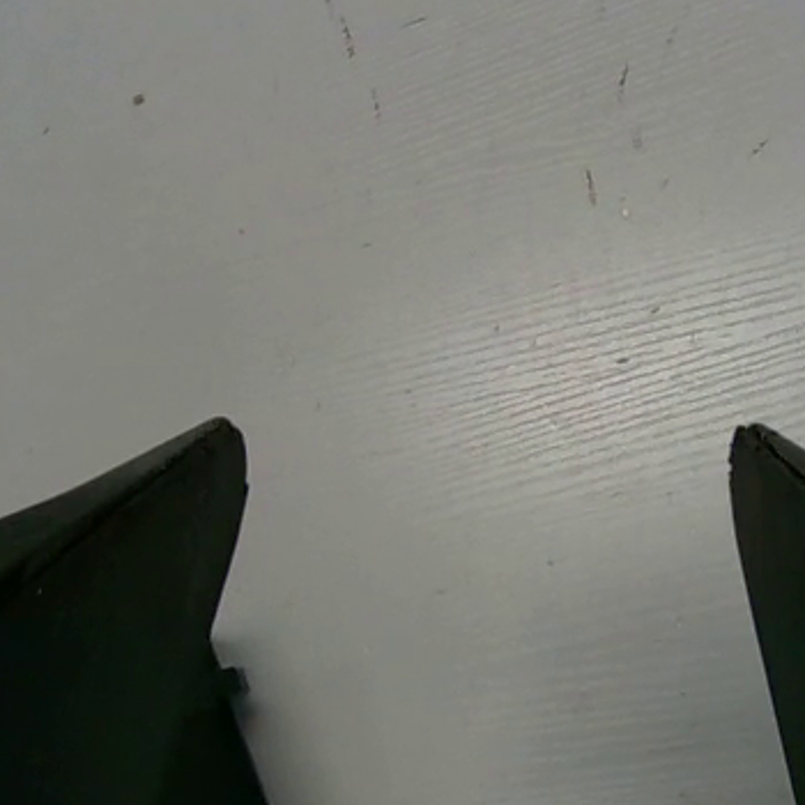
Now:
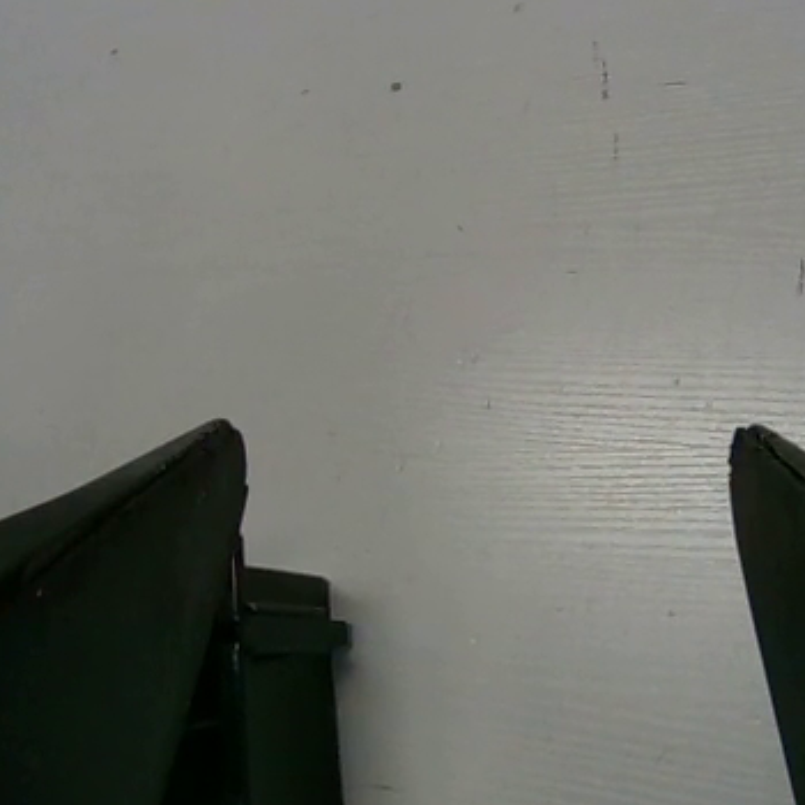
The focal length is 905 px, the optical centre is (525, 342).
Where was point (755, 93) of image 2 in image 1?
[499, 9]
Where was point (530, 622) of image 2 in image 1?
[416, 612]
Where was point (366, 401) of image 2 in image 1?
hidden
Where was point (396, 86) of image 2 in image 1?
[139, 98]
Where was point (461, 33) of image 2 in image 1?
[190, 25]
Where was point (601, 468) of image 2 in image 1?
[445, 437]
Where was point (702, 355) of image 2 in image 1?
[514, 294]
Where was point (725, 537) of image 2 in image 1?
[582, 472]
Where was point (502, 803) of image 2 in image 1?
[437, 800]
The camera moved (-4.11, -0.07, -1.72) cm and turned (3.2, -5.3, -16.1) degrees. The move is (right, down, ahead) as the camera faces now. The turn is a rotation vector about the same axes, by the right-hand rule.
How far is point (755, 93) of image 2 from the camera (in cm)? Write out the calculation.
In image 1: (499, 9)
Lens distortion: small
With the camera's turn undone = (499, 9) rotated by (-3.2, 5.3, 16.1) degrees = (667, 80)
Disparity in x = 667 - 755 = -88 px
Pixels from centre = 667 - 525 = 142 px
Depth = (focal length × move right - pixels from centre × move ahead) / disparity = (905 × (-4.11) - 142 × (-1.72)) / (-88) = (-3719.55 - (-244.24)) / (-88) = -3475.31 / (-88) = 39.5 cm
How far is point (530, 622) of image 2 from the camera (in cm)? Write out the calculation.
In image 1: (416, 612)
Lens distortion: small
With the camera's turn undone = (416, 612) rotated by (-3.2, 5.3, 16.1) degrees = (420, 634)
Disparity in x = 420 - 530 = -110 px
Pixels from centre = 420 - 525 = -105 px
Depth = (focal length × move right - pixels from centre × move ahead) / disparity = (905 × (-4.11) - (-105) × (-1.72)) / (-110) = (-3719.55 - 180.6) / (-110) = -3900.15 / (-110) = 35.5 cm
